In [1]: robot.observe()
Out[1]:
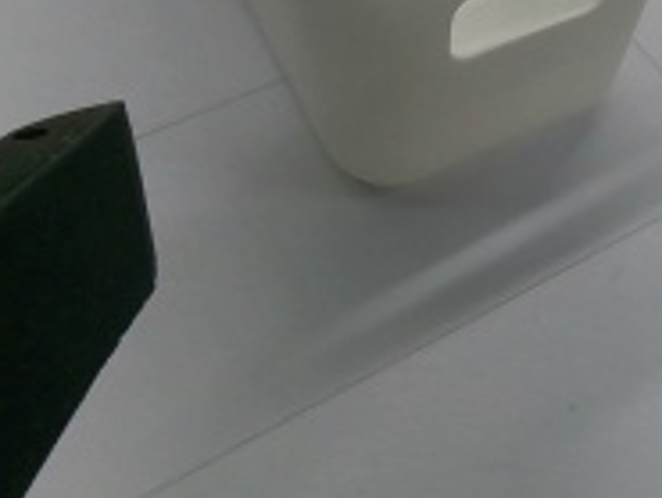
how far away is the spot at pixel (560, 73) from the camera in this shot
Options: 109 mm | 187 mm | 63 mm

187 mm

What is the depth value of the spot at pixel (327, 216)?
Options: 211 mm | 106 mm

211 mm

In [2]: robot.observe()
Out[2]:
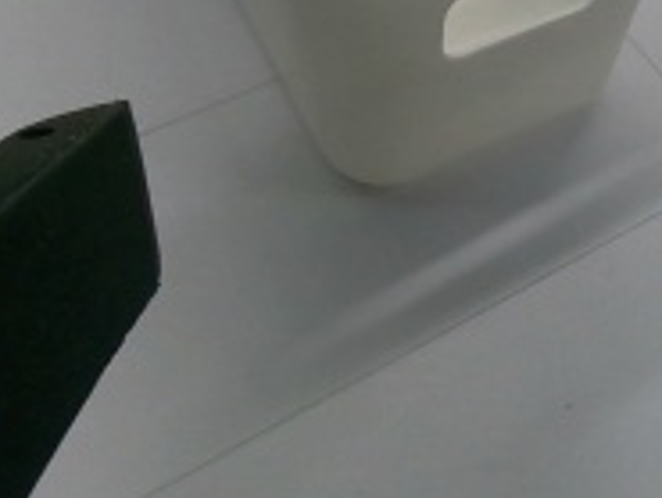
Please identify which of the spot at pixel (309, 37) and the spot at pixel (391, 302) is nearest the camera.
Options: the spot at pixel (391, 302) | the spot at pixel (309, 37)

the spot at pixel (309, 37)

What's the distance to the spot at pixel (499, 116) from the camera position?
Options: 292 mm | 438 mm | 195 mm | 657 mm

195 mm

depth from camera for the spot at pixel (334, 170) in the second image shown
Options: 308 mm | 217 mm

217 mm

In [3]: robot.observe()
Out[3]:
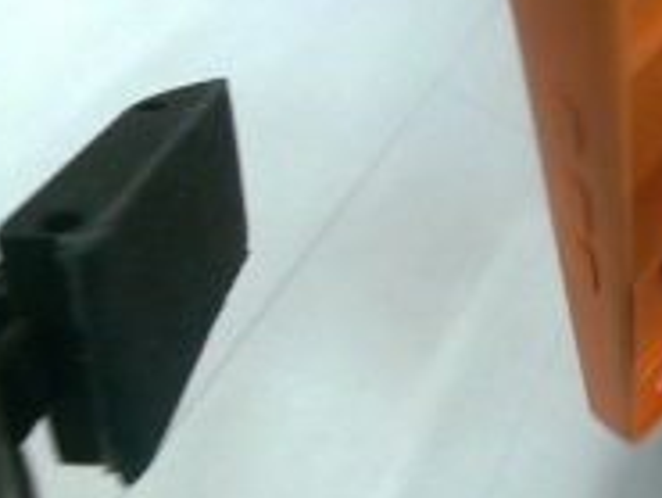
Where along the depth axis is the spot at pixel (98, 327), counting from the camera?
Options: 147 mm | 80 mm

80 mm

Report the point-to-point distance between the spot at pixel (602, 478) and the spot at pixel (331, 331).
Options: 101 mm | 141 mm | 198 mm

101 mm

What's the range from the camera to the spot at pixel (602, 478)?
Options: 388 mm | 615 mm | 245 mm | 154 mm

245 mm

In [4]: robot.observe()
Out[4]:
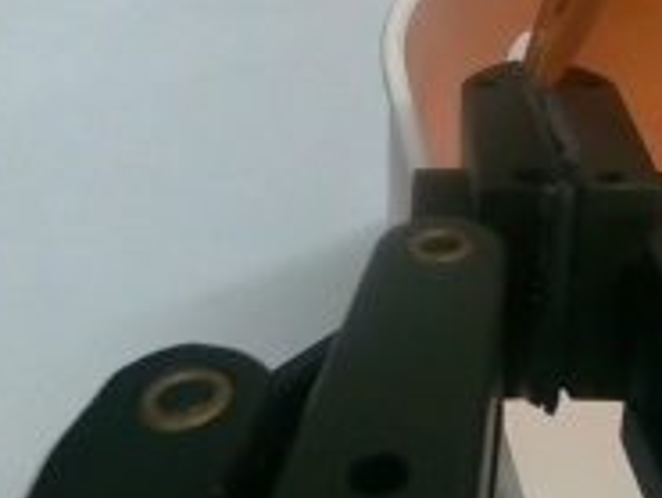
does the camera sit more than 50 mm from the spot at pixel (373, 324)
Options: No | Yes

Yes

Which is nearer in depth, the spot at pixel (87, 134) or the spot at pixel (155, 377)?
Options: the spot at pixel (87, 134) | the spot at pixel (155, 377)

the spot at pixel (155, 377)

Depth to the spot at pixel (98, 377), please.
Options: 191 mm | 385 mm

191 mm

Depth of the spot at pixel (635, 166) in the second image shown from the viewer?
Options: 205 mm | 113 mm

205 mm

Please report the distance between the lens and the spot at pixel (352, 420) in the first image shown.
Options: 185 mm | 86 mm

185 mm

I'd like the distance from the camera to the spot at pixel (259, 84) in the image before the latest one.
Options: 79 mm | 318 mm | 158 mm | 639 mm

318 mm

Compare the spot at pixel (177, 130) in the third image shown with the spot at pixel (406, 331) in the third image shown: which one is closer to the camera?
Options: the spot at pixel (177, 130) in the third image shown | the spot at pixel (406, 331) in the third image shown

the spot at pixel (177, 130) in the third image shown

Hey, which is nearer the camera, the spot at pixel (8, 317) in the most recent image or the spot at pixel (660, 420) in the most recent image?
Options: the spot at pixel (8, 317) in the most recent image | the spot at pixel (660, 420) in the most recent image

the spot at pixel (660, 420) in the most recent image

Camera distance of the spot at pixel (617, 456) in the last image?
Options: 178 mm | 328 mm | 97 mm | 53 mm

178 mm

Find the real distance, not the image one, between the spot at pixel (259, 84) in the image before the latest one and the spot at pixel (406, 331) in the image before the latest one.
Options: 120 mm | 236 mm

120 mm

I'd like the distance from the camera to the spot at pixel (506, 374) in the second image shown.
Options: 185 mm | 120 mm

185 mm

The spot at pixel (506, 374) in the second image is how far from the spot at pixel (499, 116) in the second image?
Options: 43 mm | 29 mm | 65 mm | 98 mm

65 mm

